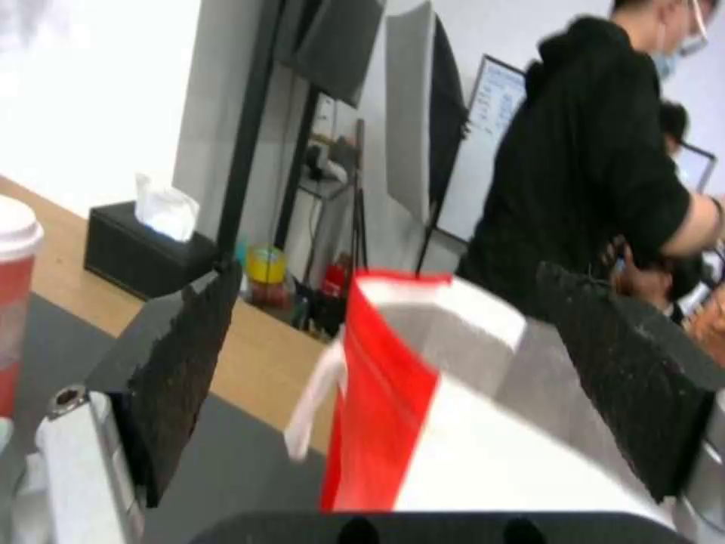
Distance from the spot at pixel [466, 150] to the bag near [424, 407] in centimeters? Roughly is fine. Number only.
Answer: 254
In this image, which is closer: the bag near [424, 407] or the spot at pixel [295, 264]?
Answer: bag near [424, 407]
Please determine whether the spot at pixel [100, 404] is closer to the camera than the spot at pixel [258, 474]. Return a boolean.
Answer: True
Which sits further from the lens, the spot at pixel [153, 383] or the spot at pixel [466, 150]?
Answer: spot at pixel [466, 150]
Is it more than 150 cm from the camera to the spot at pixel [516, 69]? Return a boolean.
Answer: True
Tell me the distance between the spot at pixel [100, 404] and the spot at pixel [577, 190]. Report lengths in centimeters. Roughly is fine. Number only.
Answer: 96
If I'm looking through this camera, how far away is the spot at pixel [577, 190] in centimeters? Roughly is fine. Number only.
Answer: 84
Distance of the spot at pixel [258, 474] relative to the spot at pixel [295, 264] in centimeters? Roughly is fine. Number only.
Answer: 149
